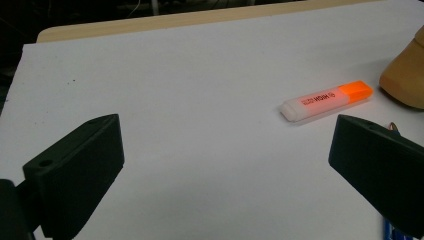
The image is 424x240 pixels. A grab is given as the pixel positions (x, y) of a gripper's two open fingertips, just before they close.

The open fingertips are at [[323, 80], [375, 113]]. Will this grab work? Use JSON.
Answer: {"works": true}

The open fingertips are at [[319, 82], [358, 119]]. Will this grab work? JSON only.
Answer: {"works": true}

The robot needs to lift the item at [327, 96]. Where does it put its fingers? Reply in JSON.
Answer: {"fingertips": [[313, 90], [340, 116]]}

